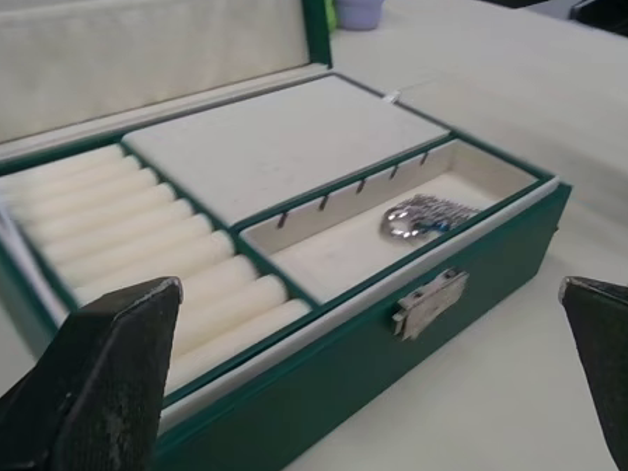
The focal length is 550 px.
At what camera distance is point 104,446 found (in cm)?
6.7

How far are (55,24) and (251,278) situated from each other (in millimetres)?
160

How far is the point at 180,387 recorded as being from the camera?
15.9 cm

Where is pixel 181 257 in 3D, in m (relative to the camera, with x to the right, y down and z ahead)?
(-0.050, 0.008, 0.208)

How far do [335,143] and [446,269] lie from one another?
9.9cm

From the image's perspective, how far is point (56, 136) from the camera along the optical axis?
10.42 inches

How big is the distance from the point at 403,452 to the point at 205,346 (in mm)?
89

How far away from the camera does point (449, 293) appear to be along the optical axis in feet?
0.68

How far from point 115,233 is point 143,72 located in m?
0.12

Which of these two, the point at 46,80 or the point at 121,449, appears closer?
the point at 121,449

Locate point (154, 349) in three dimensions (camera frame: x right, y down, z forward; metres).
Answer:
(-0.025, 0.018, 0.088)

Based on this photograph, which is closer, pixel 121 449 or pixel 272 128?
pixel 121 449

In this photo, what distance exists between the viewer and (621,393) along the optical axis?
8.1 centimetres

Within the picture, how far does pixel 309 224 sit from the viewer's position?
241 millimetres

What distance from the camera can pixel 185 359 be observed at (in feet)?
0.55

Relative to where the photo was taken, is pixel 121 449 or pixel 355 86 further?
pixel 355 86

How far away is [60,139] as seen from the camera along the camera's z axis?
26.2 centimetres

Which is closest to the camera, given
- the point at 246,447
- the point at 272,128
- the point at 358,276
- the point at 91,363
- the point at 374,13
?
the point at 91,363

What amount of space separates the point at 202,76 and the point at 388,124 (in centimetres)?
11.0

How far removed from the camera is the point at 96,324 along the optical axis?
0.07 m

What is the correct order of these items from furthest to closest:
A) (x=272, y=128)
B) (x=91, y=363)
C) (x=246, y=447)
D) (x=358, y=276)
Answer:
(x=272, y=128) → (x=358, y=276) → (x=246, y=447) → (x=91, y=363)

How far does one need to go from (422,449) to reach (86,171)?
18.3 centimetres

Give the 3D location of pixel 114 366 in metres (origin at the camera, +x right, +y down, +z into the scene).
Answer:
(-0.026, 0.017, 0.071)
